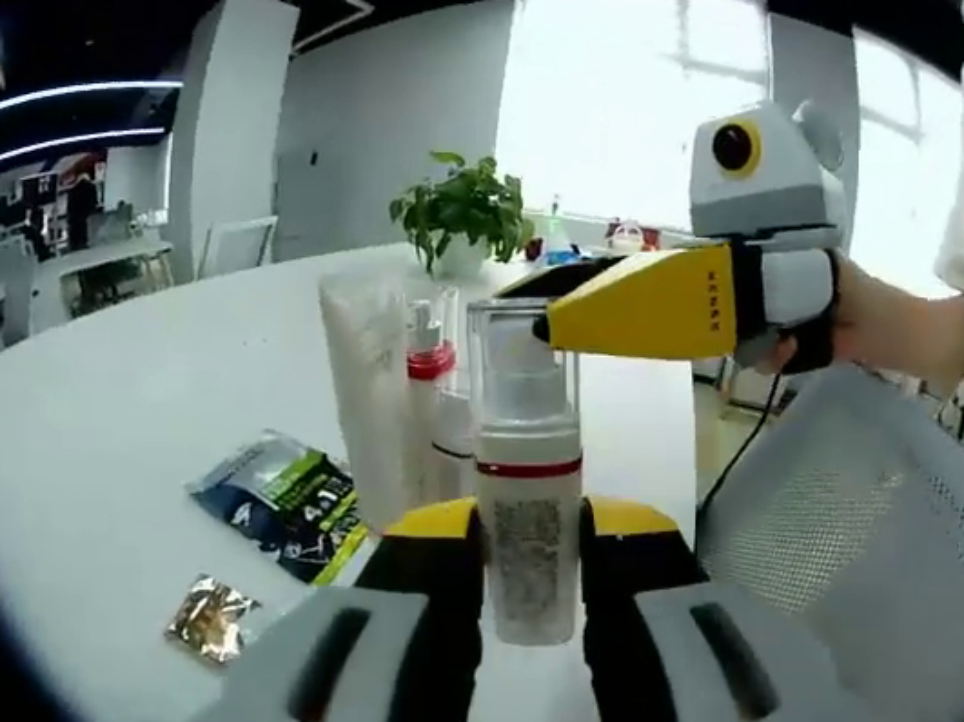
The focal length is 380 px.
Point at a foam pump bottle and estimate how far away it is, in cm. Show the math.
Location: (527, 429)
Edges: (475, 474), (579, 469)
Size in the image = √((579 - 475)² + (474 - 469)²) = 104 px
Real size ≈ 2.6 cm
Distance from the camera = focal length × real size / size in the image = 380 × 2.6 / 104 = 9.5 cm
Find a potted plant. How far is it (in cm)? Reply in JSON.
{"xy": [462, 220], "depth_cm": 89.7}
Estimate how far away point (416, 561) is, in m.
0.074
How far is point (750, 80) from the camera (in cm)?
176.4
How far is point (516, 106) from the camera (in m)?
2.293
